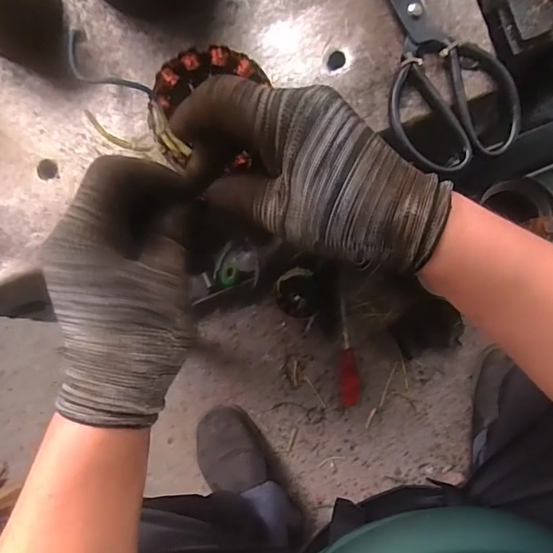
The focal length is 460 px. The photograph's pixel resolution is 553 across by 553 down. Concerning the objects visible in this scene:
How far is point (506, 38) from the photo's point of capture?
1.526 feet

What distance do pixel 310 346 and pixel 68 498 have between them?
1.861 ft

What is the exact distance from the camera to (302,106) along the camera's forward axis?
0.811ft

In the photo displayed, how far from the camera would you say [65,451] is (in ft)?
0.854

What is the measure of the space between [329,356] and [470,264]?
1.815ft

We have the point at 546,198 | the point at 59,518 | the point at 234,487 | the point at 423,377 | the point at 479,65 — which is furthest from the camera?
the point at 423,377

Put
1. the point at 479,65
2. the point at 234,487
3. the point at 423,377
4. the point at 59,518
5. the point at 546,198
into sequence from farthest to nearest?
the point at 423,377 > the point at 234,487 > the point at 546,198 > the point at 479,65 > the point at 59,518

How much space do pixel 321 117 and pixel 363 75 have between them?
0.480ft

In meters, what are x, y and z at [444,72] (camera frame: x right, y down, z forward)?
(0.133, -0.155, 0.364)

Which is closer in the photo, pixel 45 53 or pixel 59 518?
pixel 59 518

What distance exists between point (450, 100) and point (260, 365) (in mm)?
542

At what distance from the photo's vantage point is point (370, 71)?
14.48 inches

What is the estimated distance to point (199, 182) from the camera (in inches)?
12.02

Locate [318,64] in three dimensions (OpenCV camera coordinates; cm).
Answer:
(3.7, -15.6, 37.2)

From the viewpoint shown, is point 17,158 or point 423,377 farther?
point 423,377

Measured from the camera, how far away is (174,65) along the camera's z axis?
0.342 metres

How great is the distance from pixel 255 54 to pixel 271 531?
583 millimetres

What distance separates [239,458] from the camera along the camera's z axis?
2.320ft

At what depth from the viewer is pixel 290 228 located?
0.871ft

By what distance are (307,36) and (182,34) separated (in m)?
0.092

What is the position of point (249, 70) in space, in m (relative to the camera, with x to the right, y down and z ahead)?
(-0.013, -0.135, 0.339)

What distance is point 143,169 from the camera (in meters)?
0.274
